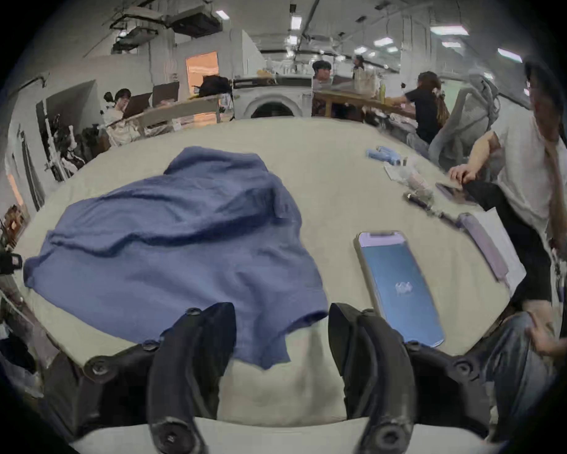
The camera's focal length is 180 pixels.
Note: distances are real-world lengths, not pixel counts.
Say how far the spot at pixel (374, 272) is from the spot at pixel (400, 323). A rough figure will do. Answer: 60 mm
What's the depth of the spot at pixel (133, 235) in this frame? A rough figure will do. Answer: 186 mm
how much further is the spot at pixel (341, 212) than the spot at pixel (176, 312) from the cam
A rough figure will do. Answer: 122 mm
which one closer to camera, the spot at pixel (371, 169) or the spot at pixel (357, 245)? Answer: The spot at pixel (357, 245)
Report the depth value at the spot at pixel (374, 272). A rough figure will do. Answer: 164 mm
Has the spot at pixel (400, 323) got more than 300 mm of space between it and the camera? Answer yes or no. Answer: No
